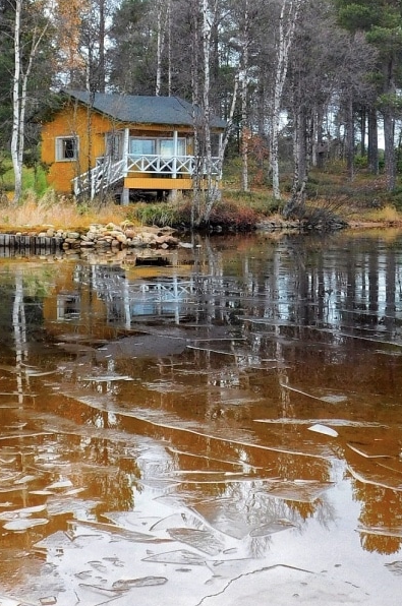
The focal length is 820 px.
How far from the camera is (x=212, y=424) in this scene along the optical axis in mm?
5479

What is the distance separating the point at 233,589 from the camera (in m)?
3.23

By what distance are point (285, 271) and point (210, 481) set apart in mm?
12638

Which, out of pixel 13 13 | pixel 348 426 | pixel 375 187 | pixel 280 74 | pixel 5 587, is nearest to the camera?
pixel 5 587

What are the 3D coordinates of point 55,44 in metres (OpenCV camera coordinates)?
(-6.16, -10.97, 34.29)

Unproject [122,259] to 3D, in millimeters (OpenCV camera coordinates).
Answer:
(-2034, -1123, 21213)

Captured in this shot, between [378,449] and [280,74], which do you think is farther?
[280,74]

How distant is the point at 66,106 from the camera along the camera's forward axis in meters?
39.3

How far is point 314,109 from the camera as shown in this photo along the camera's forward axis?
4238 cm

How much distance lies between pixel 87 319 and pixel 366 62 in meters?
35.7

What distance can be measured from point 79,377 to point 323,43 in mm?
36942

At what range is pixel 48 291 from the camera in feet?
44.5

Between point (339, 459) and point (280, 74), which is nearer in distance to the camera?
point (339, 459)

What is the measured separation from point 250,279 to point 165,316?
506 cm

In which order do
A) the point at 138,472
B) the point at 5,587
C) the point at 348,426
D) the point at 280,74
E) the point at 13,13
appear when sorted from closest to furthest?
the point at 5,587, the point at 138,472, the point at 348,426, the point at 13,13, the point at 280,74

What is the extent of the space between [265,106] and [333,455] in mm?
43468

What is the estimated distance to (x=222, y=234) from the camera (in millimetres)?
32494

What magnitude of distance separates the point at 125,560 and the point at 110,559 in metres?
0.06

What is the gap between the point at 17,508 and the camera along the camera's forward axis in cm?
398

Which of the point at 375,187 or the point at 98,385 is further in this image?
the point at 375,187

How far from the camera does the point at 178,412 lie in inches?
228

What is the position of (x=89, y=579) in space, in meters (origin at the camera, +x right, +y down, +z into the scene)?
(-0.44, 1.09, 3.27)

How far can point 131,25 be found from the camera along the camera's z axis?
4660cm
